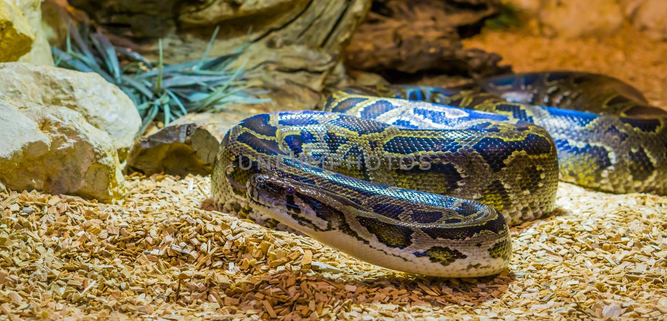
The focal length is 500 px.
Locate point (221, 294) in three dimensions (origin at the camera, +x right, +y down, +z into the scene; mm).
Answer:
(-842, 1010, 3775)

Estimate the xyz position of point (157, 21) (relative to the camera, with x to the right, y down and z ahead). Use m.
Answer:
(-3.00, -2.37, 8.57)

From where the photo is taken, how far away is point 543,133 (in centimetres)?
564

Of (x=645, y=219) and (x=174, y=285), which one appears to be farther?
(x=645, y=219)

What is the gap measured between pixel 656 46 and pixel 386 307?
13.1 meters

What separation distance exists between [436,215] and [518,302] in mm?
924

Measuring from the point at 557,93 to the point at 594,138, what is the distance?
11.3 feet

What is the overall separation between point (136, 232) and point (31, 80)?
2442mm

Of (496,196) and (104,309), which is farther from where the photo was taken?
(496,196)

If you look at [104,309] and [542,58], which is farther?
[542,58]

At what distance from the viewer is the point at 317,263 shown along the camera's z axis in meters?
4.23

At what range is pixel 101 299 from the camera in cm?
354

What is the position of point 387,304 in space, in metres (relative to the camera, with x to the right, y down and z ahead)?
(0.40, 1.07, 3.73)

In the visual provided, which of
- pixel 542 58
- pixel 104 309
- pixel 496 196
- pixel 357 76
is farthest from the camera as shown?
pixel 542 58

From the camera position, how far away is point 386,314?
3547mm

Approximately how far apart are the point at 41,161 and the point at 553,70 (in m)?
10.6

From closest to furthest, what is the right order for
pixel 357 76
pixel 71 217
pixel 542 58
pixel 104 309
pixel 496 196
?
pixel 104 309 < pixel 71 217 < pixel 496 196 < pixel 357 76 < pixel 542 58

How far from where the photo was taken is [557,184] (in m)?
5.73

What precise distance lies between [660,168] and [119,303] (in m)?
6.71

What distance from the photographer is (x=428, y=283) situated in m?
4.09

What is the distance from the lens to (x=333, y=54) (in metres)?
9.23

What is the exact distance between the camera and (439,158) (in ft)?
17.0

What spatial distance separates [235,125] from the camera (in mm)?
5520
